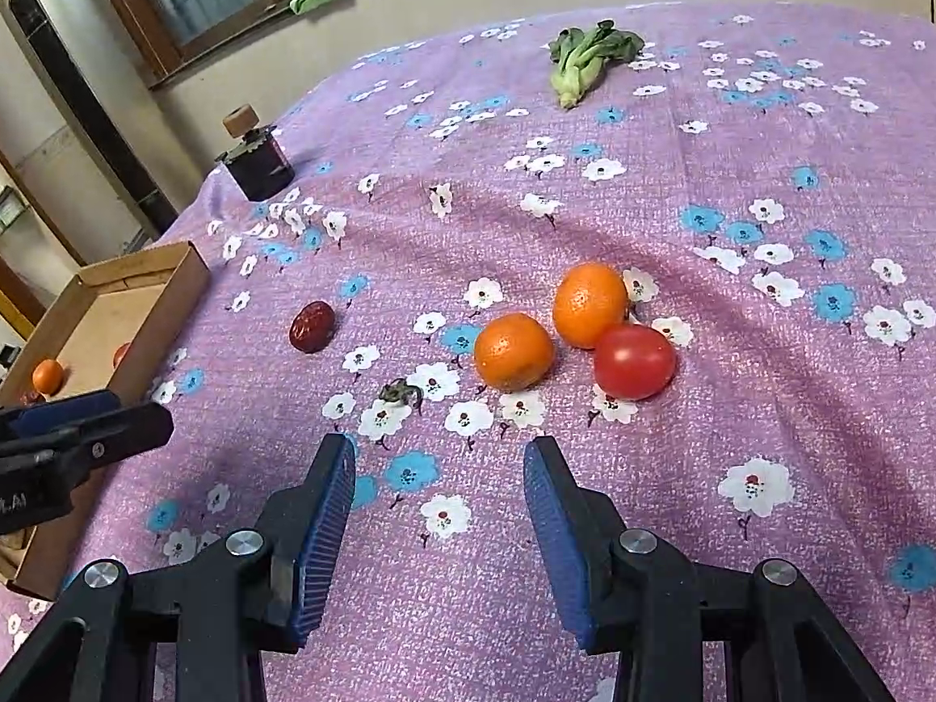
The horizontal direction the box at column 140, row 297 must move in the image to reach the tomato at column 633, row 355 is right.
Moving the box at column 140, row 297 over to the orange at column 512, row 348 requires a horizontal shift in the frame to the right.
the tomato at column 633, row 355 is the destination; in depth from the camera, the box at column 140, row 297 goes closer
